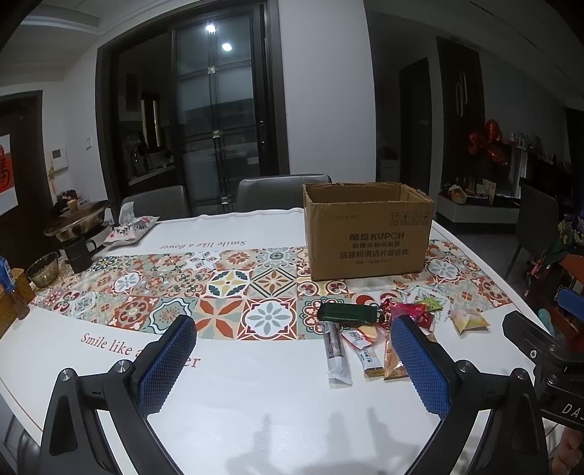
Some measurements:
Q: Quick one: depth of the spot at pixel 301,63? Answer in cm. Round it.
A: The depth is 123 centimeters.
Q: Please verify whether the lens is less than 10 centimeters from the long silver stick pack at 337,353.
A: no
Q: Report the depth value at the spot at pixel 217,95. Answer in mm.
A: 1405 millimeters from the camera.
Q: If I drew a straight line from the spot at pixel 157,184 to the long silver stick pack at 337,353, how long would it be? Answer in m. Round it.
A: Best guess: 2.78 meters.
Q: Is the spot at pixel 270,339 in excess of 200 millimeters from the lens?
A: yes
